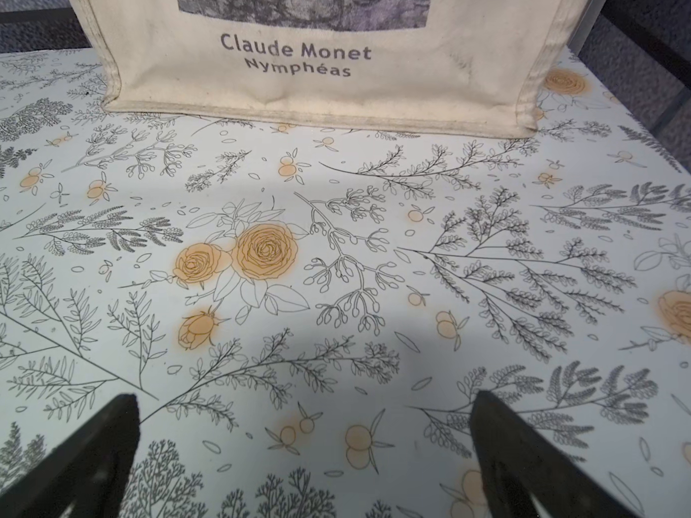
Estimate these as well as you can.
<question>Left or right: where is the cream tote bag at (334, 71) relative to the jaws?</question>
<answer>right</answer>
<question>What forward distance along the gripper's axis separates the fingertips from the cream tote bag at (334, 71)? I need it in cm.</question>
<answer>21.6 cm</answer>
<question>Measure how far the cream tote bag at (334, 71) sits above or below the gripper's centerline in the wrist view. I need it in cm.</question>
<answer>up 6.7 cm</answer>
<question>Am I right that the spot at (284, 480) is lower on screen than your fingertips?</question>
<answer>yes</answer>
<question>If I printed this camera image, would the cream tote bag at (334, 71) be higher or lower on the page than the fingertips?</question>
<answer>higher</answer>
